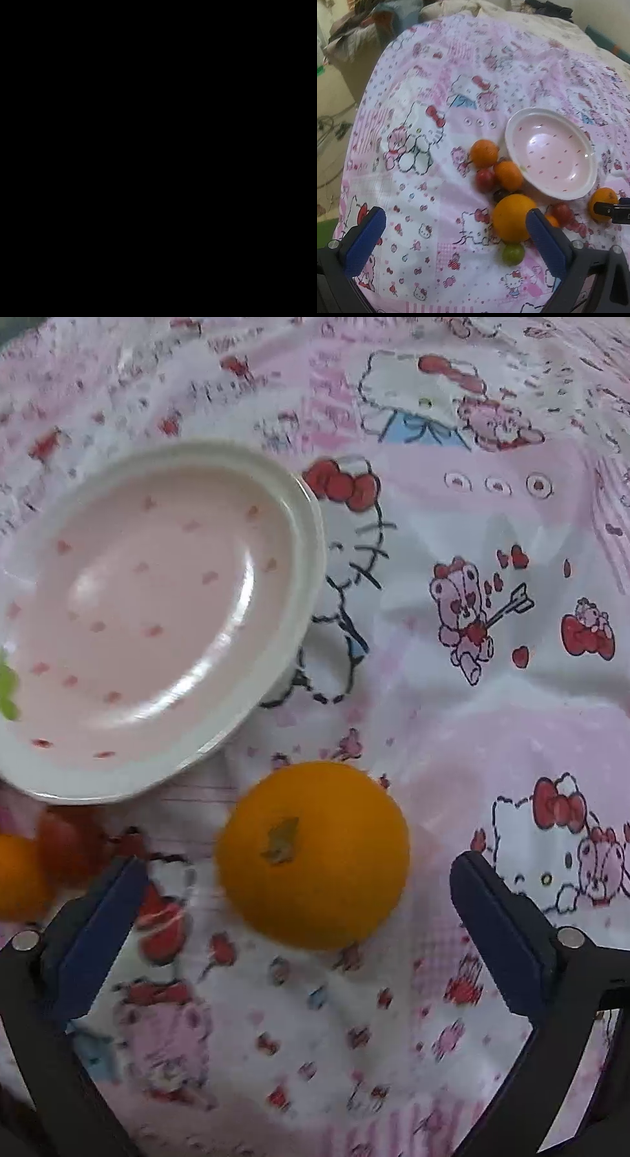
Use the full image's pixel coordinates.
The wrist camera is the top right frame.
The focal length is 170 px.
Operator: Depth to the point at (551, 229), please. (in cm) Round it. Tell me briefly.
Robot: 8 cm or so.
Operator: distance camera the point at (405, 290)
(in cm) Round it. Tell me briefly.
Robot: 14 cm.
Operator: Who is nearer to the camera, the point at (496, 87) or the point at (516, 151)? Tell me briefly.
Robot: The point at (516, 151) is the nearer one.
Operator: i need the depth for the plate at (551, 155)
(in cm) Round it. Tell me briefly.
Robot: About 29 cm from the camera.
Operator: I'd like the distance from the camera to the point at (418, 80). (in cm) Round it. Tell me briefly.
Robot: Maybe 32 cm.
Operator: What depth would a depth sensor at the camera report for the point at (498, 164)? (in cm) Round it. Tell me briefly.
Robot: I'd say 26 cm.
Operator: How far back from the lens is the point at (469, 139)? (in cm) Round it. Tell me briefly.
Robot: About 28 cm.
